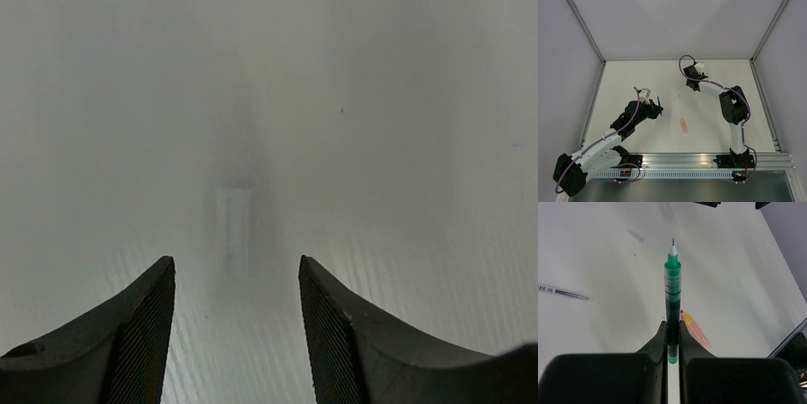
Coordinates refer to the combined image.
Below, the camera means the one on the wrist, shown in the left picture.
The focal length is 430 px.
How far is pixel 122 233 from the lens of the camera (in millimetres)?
200

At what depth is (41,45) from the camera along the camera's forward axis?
0.20 m

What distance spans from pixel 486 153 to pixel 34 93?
0.706 feet

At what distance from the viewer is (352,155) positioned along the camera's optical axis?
20.4cm

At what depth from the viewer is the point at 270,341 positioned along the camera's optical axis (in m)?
0.20

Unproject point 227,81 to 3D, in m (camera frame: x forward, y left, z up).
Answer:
(0.203, 0.019, 0.056)

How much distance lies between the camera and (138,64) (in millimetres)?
201

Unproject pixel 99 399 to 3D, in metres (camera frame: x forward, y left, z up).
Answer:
(0.068, 0.028, -0.032)

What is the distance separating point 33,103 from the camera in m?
0.20

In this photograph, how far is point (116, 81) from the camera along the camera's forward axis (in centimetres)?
20.1

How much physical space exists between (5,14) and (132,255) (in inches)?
5.16

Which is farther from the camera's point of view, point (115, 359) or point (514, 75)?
point (514, 75)

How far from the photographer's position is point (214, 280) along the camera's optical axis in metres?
0.20

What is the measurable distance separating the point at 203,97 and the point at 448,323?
15.6cm

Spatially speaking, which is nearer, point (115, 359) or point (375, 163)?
point (115, 359)

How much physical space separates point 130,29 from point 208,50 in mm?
38
